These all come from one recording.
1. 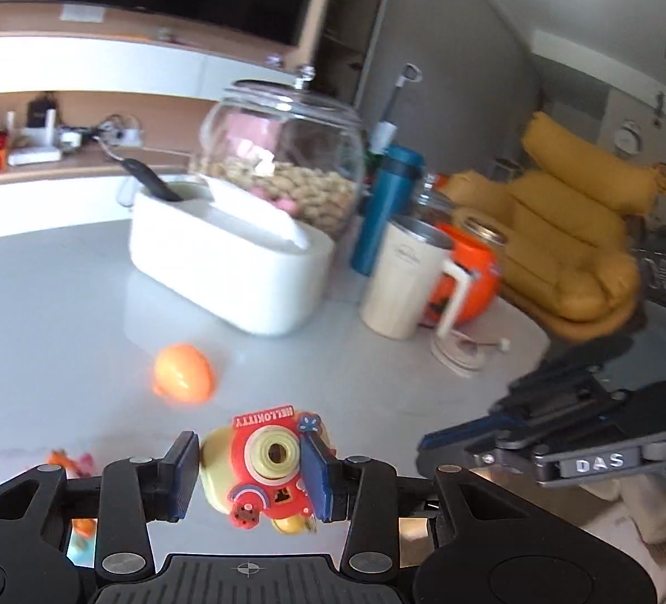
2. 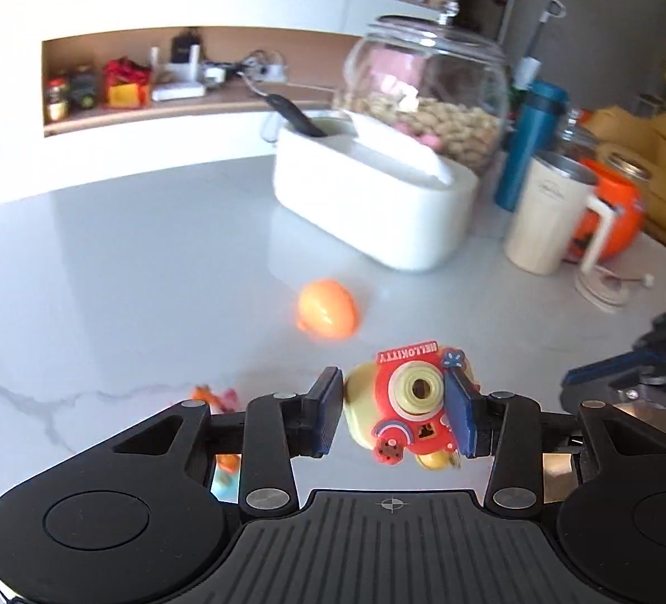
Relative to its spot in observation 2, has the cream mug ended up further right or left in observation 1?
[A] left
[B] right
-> A
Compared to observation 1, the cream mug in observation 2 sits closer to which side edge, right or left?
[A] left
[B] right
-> B
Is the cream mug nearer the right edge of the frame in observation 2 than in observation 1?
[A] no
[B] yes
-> B
